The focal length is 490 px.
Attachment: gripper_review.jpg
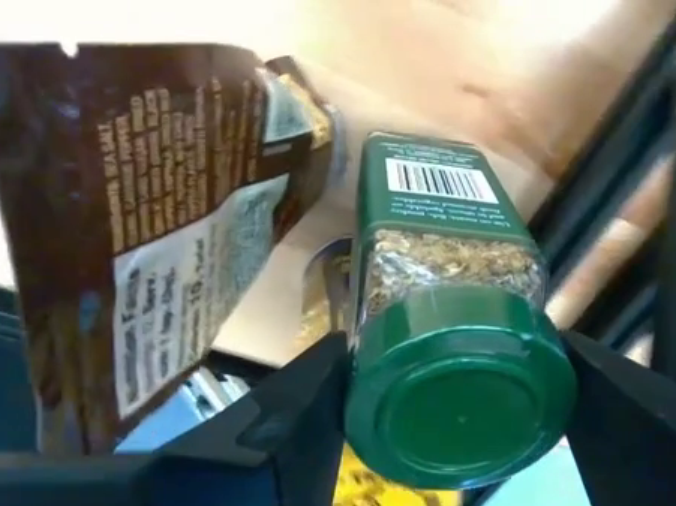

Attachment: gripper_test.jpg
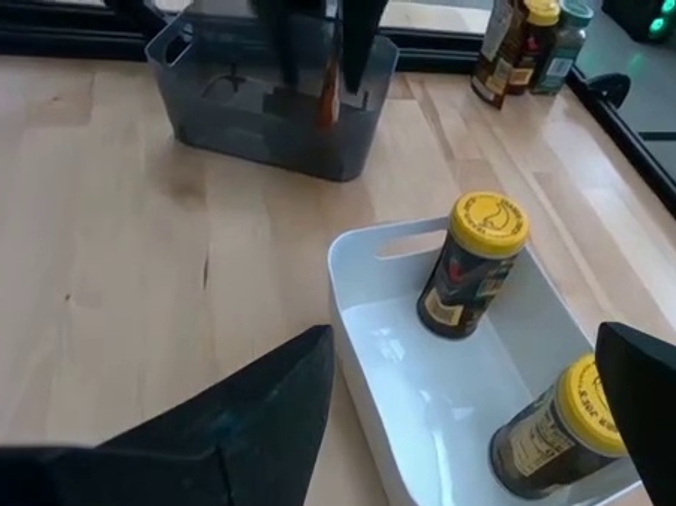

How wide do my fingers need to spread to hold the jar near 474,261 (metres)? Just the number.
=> 0.047
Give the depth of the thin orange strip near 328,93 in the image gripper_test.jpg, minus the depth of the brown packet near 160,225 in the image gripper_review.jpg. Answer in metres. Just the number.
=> 0.317
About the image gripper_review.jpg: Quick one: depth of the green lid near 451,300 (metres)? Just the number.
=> 0.091
